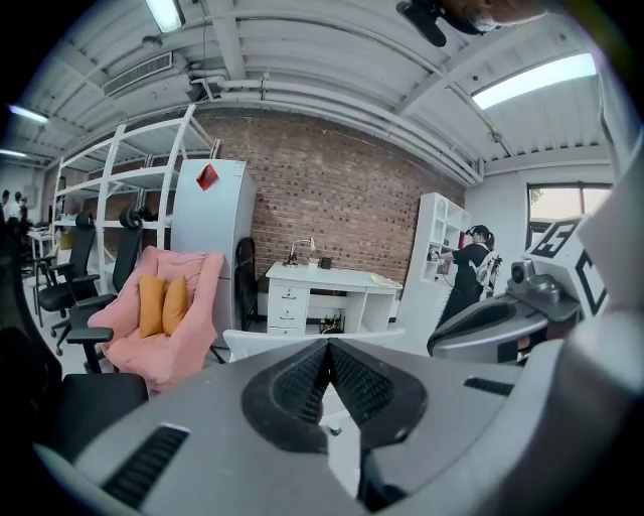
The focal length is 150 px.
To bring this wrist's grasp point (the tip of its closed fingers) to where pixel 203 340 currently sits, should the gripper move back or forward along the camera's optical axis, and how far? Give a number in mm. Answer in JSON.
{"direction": "forward", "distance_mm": 557}

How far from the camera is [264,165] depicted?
1462 mm

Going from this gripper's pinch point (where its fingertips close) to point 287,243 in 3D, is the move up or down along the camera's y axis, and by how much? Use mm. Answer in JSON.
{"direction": "up", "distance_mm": 228}

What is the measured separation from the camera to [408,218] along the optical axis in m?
1.93

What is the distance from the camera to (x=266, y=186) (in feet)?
4.95

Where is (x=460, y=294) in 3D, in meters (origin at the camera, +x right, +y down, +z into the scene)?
(1.392, 0.367, 1.233)

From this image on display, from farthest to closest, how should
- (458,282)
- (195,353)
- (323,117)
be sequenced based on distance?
(323,117), (458,282), (195,353)

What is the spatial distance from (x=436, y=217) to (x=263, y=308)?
2.43m

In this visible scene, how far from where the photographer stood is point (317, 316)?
180.7 centimetres

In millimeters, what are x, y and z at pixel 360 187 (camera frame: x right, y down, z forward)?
(440, -866, 1727)

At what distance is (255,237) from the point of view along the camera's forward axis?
157.3cm

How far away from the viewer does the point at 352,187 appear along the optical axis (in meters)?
1.71

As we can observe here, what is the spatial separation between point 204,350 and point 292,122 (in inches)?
90.74

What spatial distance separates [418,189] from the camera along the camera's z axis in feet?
6.24

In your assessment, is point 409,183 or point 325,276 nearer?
point 325,276

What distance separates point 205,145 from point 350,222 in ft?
6.03

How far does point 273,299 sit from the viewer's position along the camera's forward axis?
3.827 ft

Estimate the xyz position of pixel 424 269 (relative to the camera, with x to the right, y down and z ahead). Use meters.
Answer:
(1.272, 0.135, 1.741)

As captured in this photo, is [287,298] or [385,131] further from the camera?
[385,131]

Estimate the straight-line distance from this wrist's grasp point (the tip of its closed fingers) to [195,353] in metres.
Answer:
0.91

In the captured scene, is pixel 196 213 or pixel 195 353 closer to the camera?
pixel 195 353

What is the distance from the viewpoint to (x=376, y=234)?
1.86 meters

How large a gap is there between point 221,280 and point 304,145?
1.64 metres

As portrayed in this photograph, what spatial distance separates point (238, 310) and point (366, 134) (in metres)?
2.52

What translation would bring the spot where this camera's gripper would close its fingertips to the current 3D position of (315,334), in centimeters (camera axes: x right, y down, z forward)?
(-11.1, 80.0, 151.4)

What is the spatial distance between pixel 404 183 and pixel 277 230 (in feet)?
5.86

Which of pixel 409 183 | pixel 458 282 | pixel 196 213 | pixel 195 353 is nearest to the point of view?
pixel 195 353
